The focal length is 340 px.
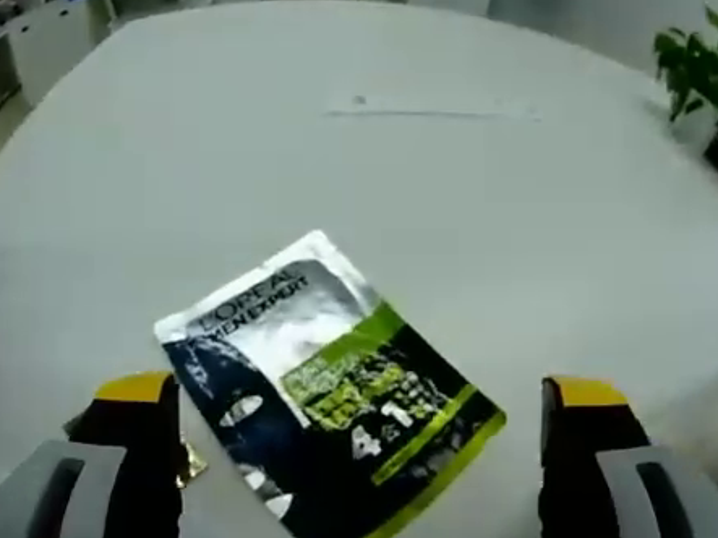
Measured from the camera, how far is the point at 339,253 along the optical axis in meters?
0.216

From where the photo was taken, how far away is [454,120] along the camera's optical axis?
33.2cm

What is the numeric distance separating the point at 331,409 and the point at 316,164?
18.6cm

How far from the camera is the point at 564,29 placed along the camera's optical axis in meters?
1.942

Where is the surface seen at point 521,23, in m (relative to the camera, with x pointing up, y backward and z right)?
(2.264, -2.360, 1.555)

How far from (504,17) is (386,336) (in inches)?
145.95

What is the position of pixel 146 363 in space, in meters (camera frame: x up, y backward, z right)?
(-0.056, -0.159, -0.116)

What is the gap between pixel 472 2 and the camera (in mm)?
1996

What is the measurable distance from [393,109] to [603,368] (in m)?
0.309

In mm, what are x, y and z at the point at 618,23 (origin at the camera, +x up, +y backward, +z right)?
(1697, -1456, 1914)

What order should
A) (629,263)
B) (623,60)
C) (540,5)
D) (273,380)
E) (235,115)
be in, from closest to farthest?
(273,380)
(629,263)
(235,115)
(623,60)
(540,5)

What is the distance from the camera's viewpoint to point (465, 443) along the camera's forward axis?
0.154 meters

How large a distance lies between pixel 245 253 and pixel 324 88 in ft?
0.782

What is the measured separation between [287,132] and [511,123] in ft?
0.841

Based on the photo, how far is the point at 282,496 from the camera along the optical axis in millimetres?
132

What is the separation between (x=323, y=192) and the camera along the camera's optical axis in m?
0.247

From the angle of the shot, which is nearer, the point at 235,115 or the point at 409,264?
the point at 409,264

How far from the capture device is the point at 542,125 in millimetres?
361

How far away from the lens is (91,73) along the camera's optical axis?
0.363 metres

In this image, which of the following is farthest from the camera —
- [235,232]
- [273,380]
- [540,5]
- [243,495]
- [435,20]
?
[540,5]

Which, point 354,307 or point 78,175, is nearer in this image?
point 354,307

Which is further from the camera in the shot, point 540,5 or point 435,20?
point 540,5

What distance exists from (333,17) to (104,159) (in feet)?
1.766
